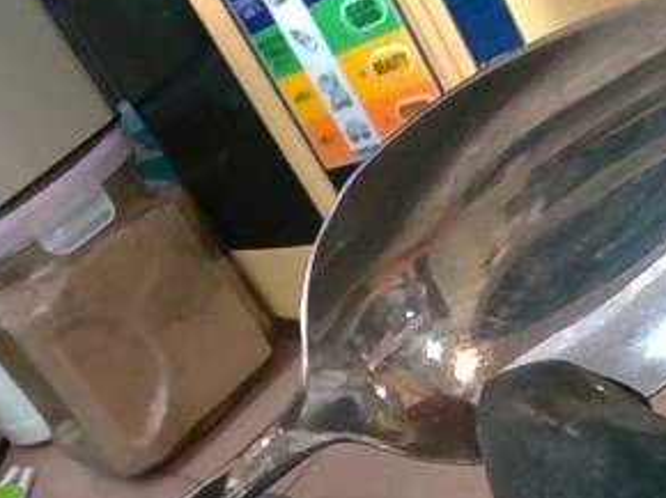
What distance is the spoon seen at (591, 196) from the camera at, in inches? The depth is 5.3 inches.
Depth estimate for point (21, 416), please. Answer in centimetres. Point (21, 416) sits about 55.5 centimetres away.
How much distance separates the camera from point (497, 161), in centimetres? Depth: 13.4 centimetres.
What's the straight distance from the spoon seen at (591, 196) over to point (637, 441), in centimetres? roughly 6.1 centimetres
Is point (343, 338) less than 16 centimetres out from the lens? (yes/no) yes
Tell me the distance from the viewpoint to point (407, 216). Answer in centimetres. 13.2 centimetres, roughly.
